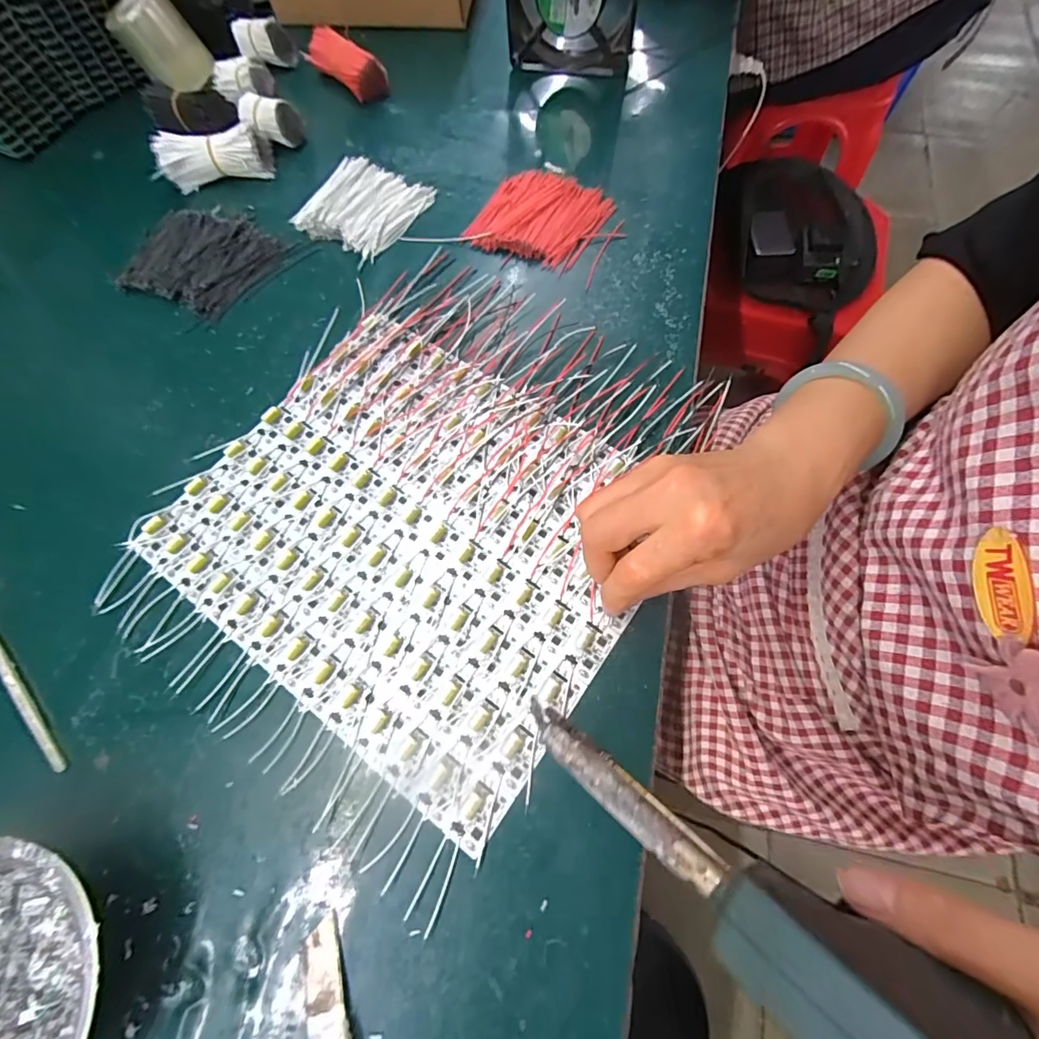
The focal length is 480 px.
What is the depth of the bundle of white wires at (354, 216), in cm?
41.9
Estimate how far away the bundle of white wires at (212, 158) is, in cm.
43.2
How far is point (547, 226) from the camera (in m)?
0.397
